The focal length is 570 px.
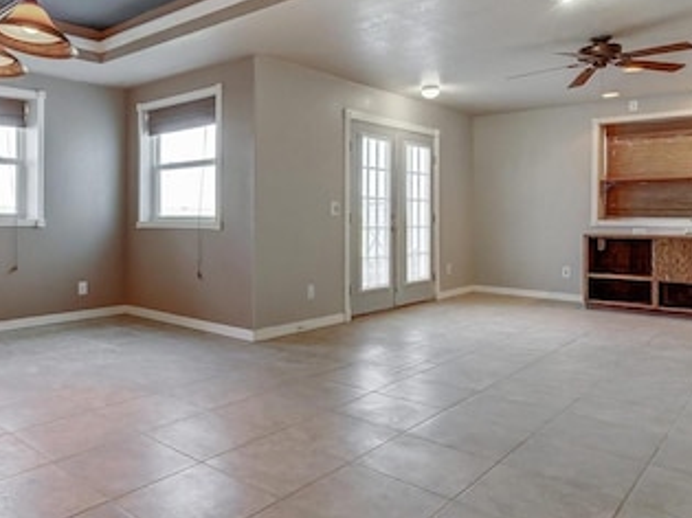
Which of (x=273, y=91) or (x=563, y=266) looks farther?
(x=563, y=266)

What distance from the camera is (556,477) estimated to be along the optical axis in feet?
9.10

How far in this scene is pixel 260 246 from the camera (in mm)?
5079

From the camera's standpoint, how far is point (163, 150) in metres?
5.84

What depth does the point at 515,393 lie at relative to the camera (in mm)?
3918

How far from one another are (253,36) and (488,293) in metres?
5.37

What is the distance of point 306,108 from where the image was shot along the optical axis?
5.49 meters

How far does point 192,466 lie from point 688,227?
6.70m

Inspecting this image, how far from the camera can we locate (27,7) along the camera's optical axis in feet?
7.67

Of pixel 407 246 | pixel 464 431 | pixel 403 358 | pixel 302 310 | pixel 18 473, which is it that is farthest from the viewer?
pixel 407 246

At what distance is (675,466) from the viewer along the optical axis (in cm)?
298

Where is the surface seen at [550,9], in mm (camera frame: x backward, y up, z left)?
(-4137, 1749, -1359)

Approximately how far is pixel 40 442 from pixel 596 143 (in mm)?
7100

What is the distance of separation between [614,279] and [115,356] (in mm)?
5895

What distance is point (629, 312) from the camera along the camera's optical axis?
719 centimetres

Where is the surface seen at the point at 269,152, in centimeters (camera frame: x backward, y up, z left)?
(-509, 98, 74)

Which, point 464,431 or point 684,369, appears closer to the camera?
point 464,431

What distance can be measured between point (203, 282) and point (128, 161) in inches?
69.1

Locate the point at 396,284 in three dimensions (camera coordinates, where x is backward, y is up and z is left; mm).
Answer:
(-6970, -255, -499)

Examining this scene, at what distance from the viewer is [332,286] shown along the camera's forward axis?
5.96 metres

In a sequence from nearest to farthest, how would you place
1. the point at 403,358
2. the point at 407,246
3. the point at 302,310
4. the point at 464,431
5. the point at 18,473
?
1. the point at 18,473
2. the point at 464,431
3. the point at 403,358
4. the point at 302,310
5. the point at 407,246

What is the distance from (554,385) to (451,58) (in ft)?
9.57

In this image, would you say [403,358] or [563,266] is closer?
[403,358]
